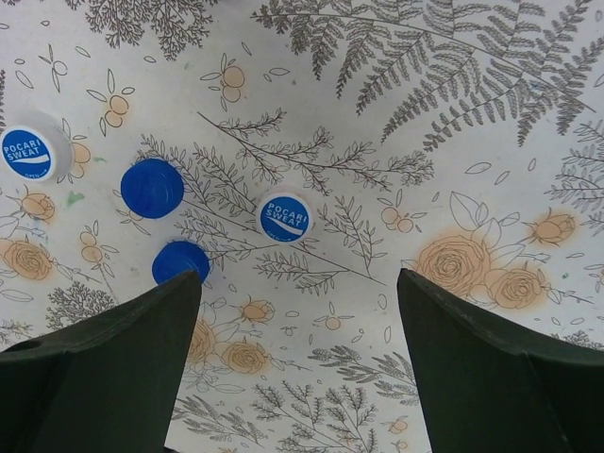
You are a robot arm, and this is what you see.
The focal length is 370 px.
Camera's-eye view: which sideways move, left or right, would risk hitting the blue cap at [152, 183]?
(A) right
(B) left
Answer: B
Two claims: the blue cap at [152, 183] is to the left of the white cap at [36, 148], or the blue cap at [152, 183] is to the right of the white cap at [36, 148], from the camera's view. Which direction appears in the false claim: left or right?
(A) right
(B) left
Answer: B
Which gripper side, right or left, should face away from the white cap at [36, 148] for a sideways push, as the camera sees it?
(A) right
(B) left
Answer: A
